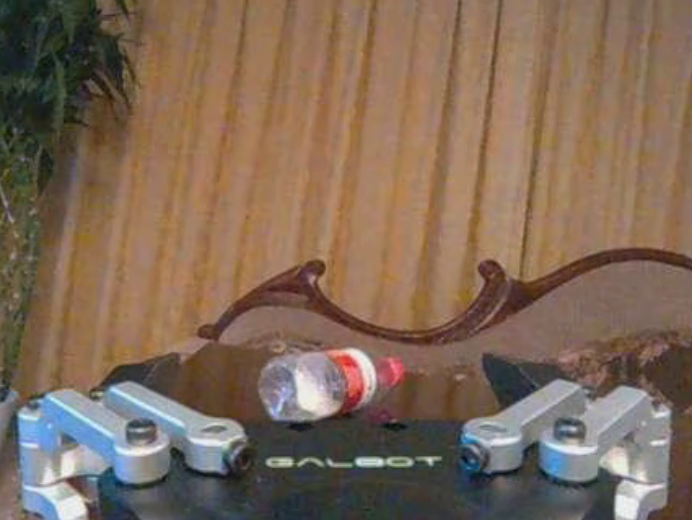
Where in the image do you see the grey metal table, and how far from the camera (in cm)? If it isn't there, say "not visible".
not visible
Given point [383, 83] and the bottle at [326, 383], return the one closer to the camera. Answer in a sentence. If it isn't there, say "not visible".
Comparing point [383, 83] with the bottle at [326, 383], the nearer to the camera is the bottle at [326, 383].
